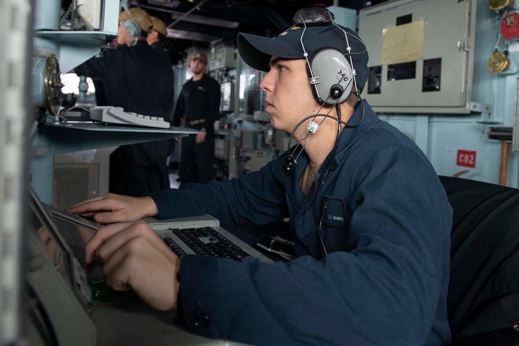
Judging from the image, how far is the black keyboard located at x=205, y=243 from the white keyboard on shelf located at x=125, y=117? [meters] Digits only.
0.55
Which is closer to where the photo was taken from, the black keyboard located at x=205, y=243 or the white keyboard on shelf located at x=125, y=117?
black keyboard
